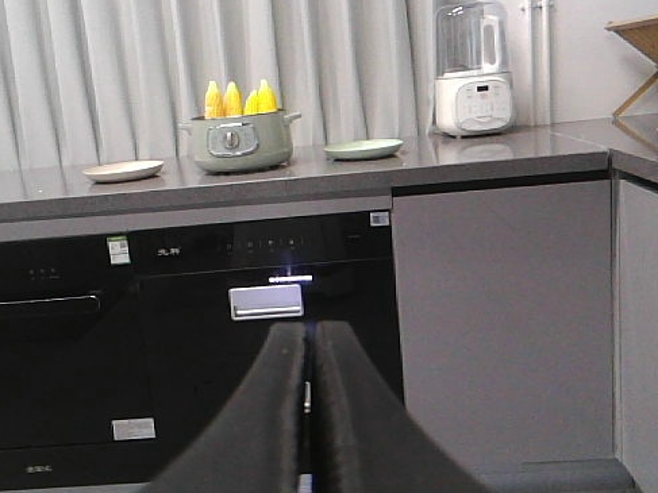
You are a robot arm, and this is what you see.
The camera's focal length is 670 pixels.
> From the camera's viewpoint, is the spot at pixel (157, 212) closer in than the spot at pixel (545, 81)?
Yep
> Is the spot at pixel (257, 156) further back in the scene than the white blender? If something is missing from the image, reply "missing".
Nope
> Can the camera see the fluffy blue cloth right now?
Nope
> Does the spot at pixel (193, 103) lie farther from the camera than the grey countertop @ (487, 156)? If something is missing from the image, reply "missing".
Yep
